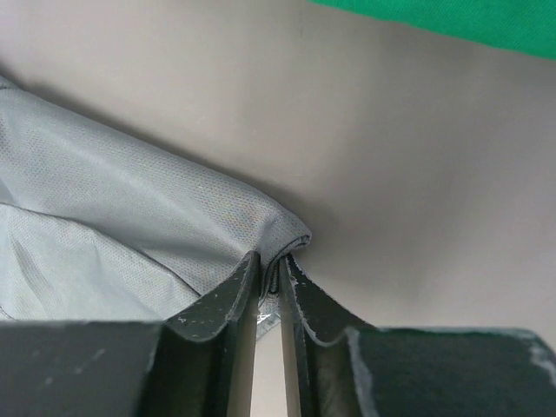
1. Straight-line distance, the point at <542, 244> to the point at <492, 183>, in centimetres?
2.8 cm
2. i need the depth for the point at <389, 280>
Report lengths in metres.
0.139 m
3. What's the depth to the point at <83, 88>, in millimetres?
151 mm
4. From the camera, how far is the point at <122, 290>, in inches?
7.0 in
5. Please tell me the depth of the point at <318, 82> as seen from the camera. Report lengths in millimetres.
122 mm
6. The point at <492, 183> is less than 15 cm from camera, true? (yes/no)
yes
